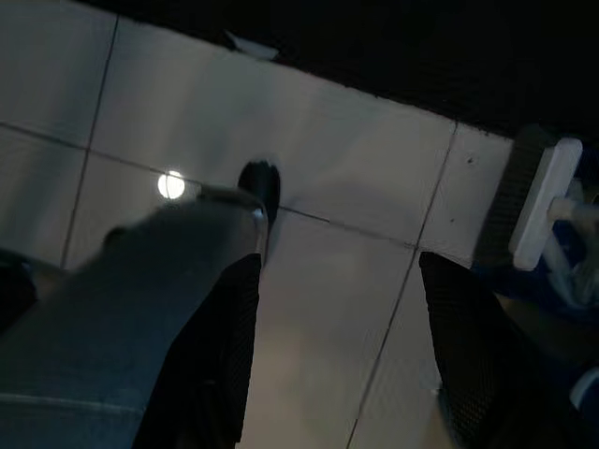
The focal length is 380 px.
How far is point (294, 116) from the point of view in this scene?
1.978 ft

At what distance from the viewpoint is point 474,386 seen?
0.243 ft

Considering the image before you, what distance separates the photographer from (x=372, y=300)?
63.4 cm

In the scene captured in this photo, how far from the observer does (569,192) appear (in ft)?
1.831

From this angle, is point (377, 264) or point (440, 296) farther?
point (377, 264)

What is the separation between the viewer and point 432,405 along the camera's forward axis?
654mm

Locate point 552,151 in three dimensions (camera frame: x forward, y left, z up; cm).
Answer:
(51.6, -35.2, 9.2)

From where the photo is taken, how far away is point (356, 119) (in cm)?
60.4

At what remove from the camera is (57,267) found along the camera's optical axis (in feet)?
2.061

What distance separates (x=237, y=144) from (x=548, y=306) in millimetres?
563

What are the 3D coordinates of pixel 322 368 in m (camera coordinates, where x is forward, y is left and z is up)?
(0.645, -0.041, -0.259)

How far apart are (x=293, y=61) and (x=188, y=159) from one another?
0.754 feet

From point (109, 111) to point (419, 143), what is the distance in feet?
1.656

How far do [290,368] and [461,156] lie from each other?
0.456 metres

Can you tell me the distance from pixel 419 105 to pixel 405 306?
1.091 feet

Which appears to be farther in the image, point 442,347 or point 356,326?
point 356,326

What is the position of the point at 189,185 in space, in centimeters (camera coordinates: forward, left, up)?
(61.6, 17.8, 5.3)

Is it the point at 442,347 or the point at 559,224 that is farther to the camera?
the point at 559,224

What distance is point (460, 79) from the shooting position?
0.597m

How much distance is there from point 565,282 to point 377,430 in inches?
15.93

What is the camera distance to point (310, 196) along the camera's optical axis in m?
0.616
